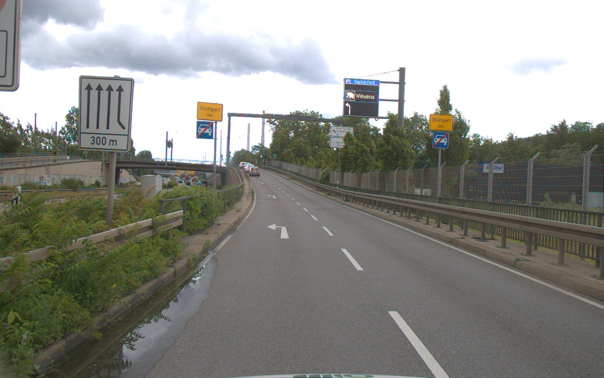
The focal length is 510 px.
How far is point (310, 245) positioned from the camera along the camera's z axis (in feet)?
42.3

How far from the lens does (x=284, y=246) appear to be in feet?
42.0

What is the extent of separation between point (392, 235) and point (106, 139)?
29.2 feet

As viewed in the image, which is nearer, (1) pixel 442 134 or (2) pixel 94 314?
(2) pixel 94 314

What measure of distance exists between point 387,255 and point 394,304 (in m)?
4.60

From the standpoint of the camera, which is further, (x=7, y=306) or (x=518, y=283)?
(x=518, y=283)

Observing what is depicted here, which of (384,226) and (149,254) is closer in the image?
(149,254)

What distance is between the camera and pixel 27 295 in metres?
4.02

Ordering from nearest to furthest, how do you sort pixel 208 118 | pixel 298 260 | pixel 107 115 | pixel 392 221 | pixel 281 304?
pixel 281 304 < pixel 298 260 < pixel 107 115 < pixel 208 118 < pixel 392 221

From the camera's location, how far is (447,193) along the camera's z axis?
73.1 feet

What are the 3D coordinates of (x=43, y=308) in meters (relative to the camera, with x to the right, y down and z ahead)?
(-2.22, 0.98, 4.27)

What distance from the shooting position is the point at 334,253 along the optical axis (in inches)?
454

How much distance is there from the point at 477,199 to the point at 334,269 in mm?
8911

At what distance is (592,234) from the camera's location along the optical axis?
8.76m

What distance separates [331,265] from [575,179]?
18.8 ft

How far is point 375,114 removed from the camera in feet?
112

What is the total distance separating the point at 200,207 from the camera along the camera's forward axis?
14.5 metres

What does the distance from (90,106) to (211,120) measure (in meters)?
6.53

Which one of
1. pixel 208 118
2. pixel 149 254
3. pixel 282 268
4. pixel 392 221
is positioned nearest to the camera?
pixel 149 254

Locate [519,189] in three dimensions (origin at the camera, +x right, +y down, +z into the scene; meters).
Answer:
(5.77, 0.08, 13.78)

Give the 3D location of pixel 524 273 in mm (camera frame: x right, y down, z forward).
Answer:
(4129, 1584, 9622)

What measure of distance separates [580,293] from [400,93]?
2761 cm

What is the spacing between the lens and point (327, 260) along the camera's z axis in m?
10.6
